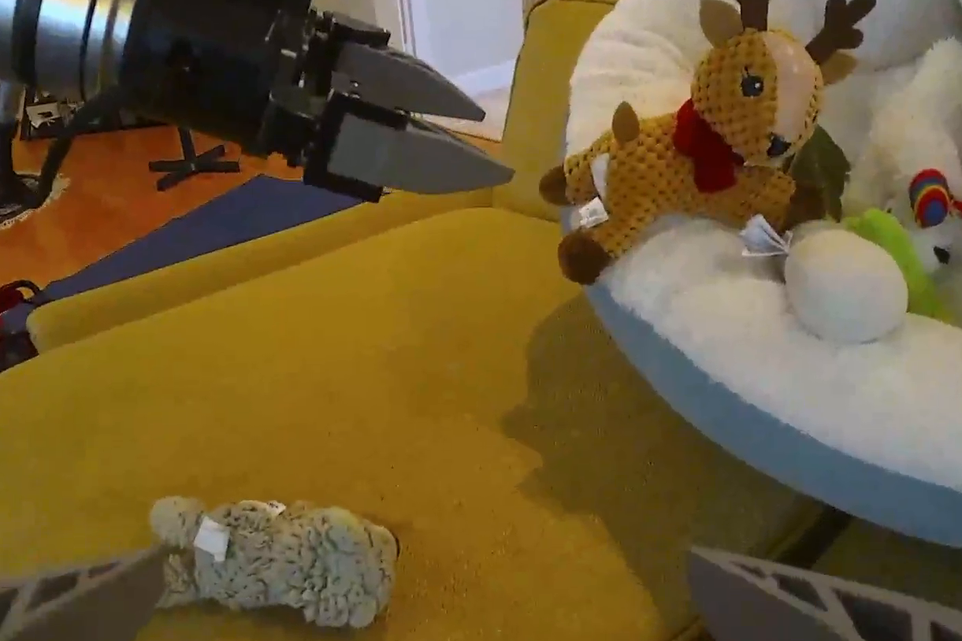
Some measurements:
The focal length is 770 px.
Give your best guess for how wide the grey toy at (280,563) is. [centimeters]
around 5.4 centimeters

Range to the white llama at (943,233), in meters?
around 0.428 meters

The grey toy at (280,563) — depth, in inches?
around 14.7 inches

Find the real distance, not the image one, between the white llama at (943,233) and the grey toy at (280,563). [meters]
around 0.422 meters

